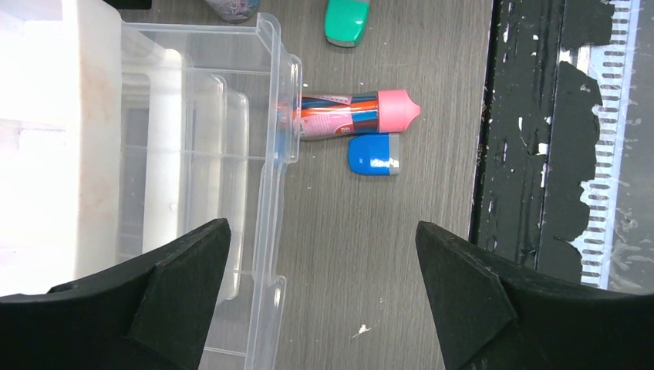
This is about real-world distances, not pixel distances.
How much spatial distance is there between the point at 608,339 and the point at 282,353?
379mm

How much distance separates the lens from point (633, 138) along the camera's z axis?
1.066 ft

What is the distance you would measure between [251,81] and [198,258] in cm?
30.7

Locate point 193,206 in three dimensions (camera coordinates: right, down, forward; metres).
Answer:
(-0.111, 0.017, 0.276)

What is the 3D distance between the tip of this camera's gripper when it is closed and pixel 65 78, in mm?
147

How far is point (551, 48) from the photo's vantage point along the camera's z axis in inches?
13.22

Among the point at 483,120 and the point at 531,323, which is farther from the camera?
the point at 483,120

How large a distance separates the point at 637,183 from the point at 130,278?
43.0cm

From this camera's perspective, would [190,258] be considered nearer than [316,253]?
Yes

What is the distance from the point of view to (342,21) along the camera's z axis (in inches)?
13.61

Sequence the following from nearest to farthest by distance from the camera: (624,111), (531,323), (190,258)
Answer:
(531,323) < (190,258) < (624,111)

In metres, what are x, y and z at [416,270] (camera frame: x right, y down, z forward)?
(0.096, 0.091, 0.357)

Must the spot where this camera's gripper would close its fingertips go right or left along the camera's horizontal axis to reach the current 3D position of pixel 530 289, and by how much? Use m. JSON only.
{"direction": "right", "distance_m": 0.047}

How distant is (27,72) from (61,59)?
0.043 m

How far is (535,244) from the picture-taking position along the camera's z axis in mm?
338

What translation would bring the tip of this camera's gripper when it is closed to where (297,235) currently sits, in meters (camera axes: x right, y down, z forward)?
(-0.030, 0.037, 0.225)

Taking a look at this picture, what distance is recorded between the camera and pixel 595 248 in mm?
330

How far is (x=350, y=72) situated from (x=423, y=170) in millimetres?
134

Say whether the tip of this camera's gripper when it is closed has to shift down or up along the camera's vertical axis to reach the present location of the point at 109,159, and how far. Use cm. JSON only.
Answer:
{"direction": "up", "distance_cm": 3.3}

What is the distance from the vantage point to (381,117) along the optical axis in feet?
1.057

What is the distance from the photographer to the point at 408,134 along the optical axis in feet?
1.174

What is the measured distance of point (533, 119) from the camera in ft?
1.114

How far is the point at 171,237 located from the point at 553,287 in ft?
0.794

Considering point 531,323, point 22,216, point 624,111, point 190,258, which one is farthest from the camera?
point 624,111

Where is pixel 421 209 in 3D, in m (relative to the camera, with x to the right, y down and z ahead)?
(0.101, 0.025, 0.356)

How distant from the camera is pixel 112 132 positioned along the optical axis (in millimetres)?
185

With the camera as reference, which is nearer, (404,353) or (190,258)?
(190,258)
